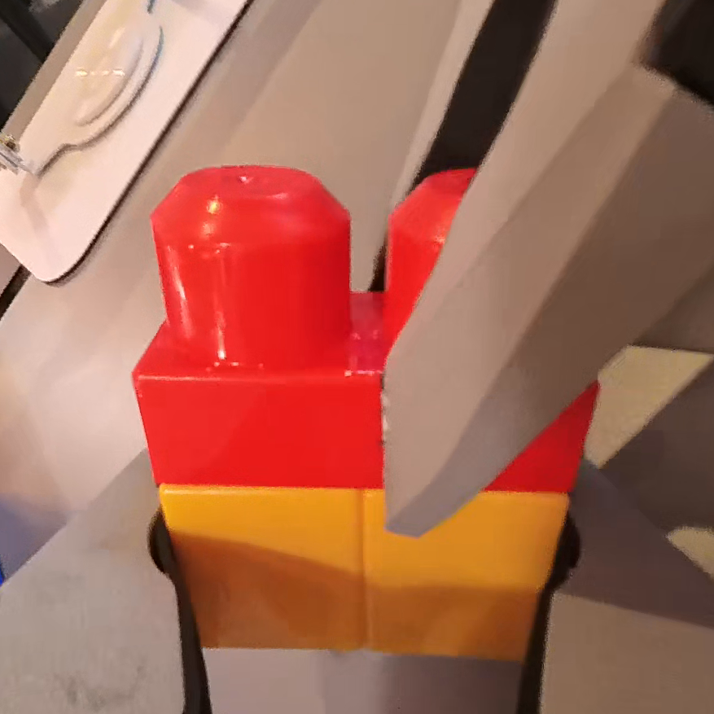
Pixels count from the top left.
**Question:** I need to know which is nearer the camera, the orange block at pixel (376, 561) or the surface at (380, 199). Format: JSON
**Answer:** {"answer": "orange block at pixel (376, 561)"}

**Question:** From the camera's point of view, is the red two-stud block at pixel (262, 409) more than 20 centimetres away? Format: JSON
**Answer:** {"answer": false}

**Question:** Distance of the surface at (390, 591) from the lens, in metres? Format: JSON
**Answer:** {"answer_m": 0.106}

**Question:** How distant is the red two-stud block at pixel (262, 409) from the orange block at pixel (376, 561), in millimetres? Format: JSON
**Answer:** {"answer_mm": 33}

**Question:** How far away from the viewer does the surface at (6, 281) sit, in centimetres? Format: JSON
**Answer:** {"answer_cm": 41.3}

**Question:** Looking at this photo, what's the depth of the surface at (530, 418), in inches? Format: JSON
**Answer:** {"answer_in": 2.9}

